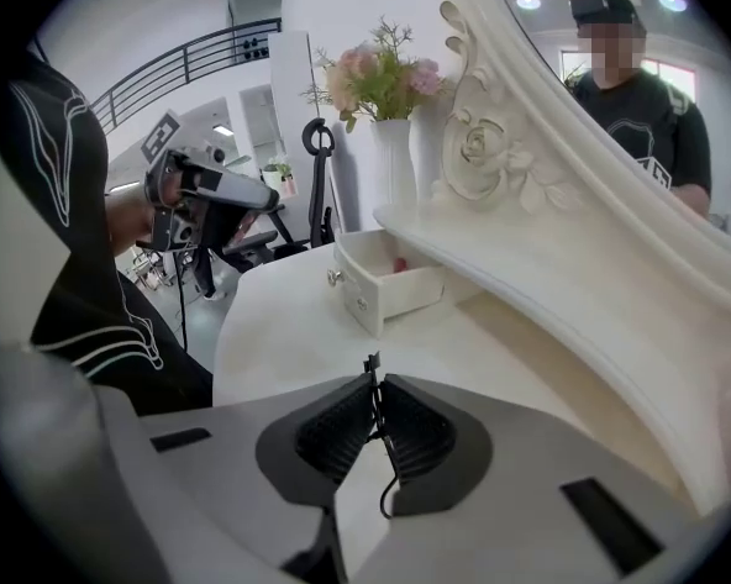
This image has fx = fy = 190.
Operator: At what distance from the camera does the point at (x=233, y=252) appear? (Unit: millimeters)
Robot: 680mm
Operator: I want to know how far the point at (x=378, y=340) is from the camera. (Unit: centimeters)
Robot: 21.2cm
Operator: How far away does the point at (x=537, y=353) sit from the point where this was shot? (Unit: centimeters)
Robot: 15.7cm
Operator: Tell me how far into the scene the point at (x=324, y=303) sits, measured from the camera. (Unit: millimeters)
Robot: 275mm
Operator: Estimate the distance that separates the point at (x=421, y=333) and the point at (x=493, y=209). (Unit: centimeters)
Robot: 19.6cm
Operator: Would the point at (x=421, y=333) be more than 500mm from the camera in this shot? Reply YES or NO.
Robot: NO
